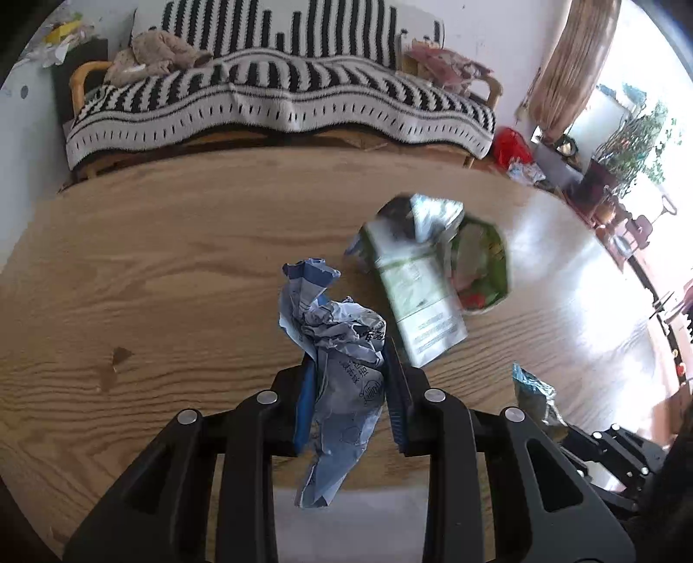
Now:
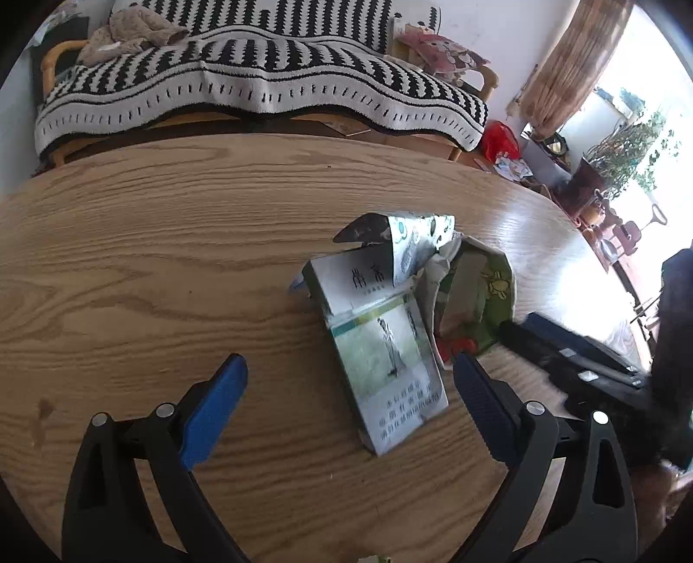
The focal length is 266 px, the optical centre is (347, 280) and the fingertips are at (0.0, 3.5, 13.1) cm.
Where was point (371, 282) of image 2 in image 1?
[403, 239]
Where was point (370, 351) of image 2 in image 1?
[406, 285]
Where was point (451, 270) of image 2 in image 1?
[457, 234]
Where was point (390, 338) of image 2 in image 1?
[419, 278]
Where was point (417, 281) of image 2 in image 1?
[435, 246]
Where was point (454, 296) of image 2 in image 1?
[464, 257]
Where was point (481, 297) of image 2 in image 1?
[483, 258]
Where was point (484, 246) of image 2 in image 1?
[481, 219]
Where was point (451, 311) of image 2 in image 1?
[464, 272]
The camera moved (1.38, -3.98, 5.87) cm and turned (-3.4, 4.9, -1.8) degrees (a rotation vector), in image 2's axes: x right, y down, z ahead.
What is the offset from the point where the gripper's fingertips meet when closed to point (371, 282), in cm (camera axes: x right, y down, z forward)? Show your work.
Match in image 1: (403, 239)
Lens distortion: small
With the camera's turn undone = (403, 239) rotated by (3.4, -4.9, 1.8) degrees = (382, 225)
Parallax in y = 225 − 282 = -57 px
Pixels from centre = 225 − 280 = -55 px
Depth = (focal length × move down − pixels from centre × move ahead) ÷ parallax = (266 × (-3.98) − (-55) × 5.87) ÷ (-57) = (-1058.68 − (-322.85)) ÷ (-57) = -735.83 ÷ (-57) = 12.9 cm
Right of the camera = (x − centre x) × depth ÷ focal length = (371 − 347) × 12.9 ÷ 266 = 1.2 cm
Down from the camera = (y − centre y) × depth ÷ focal length = (282 − 280) × 12.9 ÷ 266 = 0.1 cm
From the fingertips = (right, down, depth) − fingertips = (1.2, 0.1, 12.9) − (0.0, 3.5, 13.1) = (1.2, -3.4, -0.2) cm
Would closing now pinch that exact spot? no
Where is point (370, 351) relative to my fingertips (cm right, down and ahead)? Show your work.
Match in image 1: (406, 285)
Lens distortion: small
With the camera's turn undone = (406, 285) rotated by (3.4, -4.9, 1.8) degrees = (383, 271)
Parallax in y = 271 − 351 = -80 px
Pixels from centre = 271 − 280 = -9 px
Depth = (focal length × move down − pixels from centre × move ahead) ÷ parallax = (266 × (-3.98) − (-9) × 5.87) ÷ (-80) = (-1058.68 − (-52.83)) ÷ (-80) = -1005.85 ÷ (-80) = 12.6 cm
Right of the camera = (x − centre x) × depth ÷ focal length = (370 − 347) × 12.6 ÷ 266 = 1.1 cm
Down from the camera = (y − centre y) × depth ÷ focal length = (351 − 280) × 12.6 ÷ 266 = 3.4 cm
From the fingertips = (right, down, depth) − fingertips = (1.1, 3.4, 12.6) − (0.0, 3.5, 13.1) = (1.1, -0.1, -0.5) cm
Would closing now pinch that exact spot? yes
